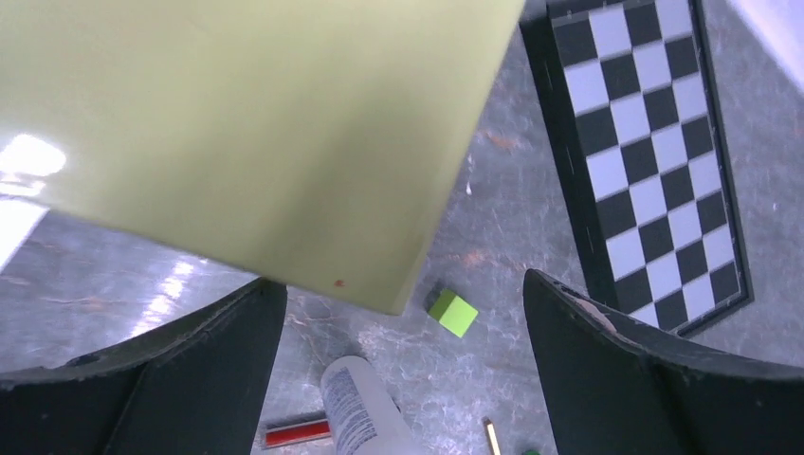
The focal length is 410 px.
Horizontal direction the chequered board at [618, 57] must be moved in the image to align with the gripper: left.
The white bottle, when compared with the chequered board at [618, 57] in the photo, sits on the left.
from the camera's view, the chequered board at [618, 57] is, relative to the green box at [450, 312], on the right.
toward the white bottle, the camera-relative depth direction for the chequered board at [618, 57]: closer
